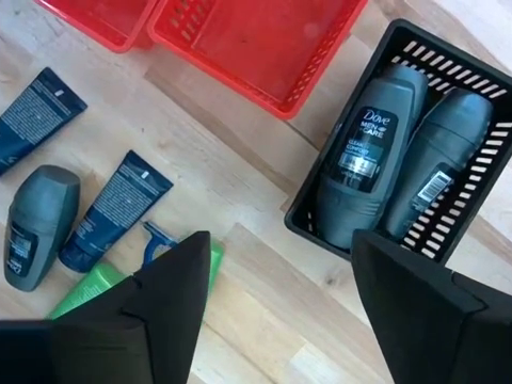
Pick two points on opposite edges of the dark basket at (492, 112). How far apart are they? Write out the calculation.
Real span ≈ 11.2 cm
Edges: (337, 119), (485, 199)
Span in pixels = √((485 − 337)² + (199 − 119)²) = 168 px
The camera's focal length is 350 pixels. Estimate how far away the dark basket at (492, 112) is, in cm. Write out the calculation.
Distance from the camera = focal length × real span ÷ span in pixels = 350 × 11.2 ÷ 168 = 23.3 cm
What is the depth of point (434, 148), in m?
0.24
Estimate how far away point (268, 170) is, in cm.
28.7
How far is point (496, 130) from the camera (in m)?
0.24
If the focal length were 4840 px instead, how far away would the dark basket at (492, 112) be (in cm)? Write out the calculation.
Distance from the camera = focal length × real span ÷ span in pixels = 4840 × 11.2 ÷ 168 = 322.7 cm
